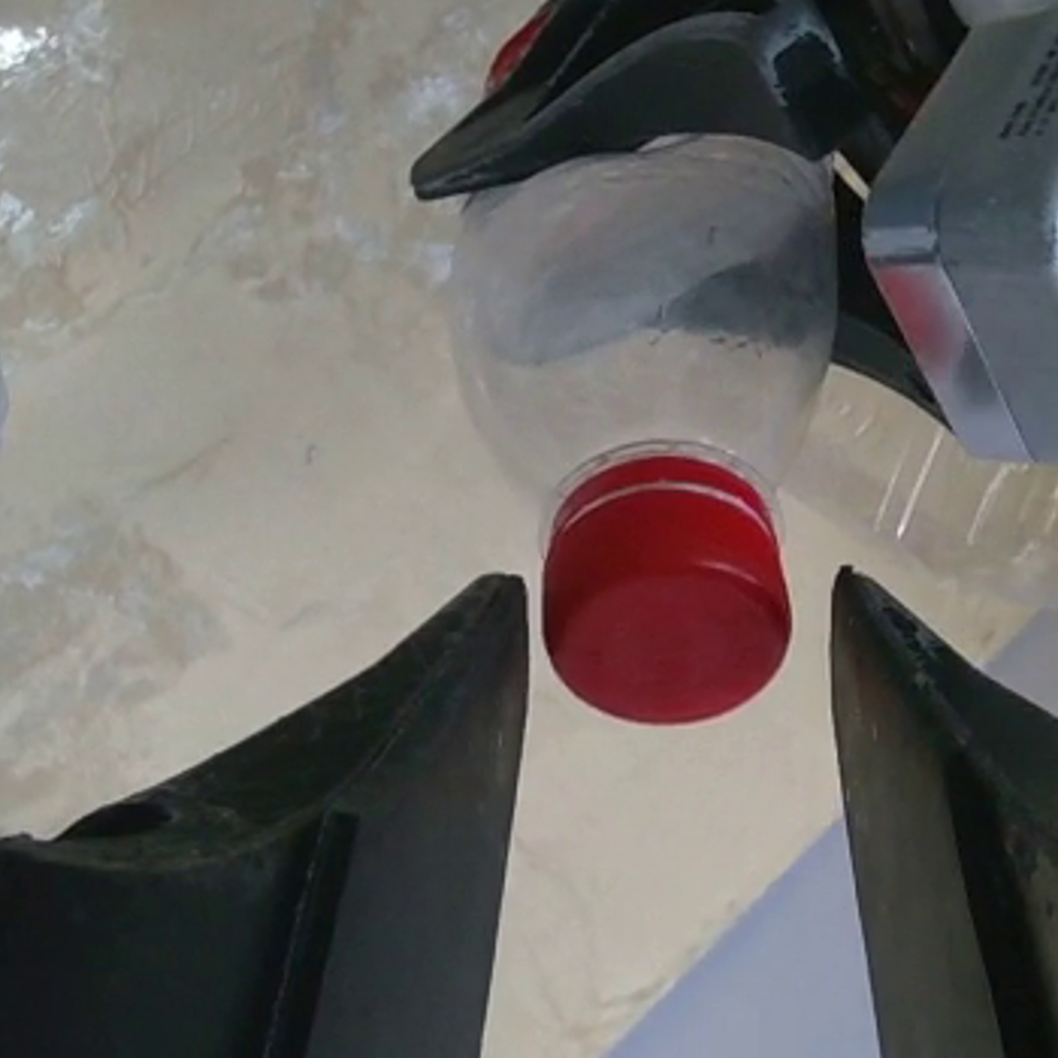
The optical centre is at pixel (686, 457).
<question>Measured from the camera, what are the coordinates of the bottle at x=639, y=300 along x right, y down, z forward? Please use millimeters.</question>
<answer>(-7, -23, 178)</answer>
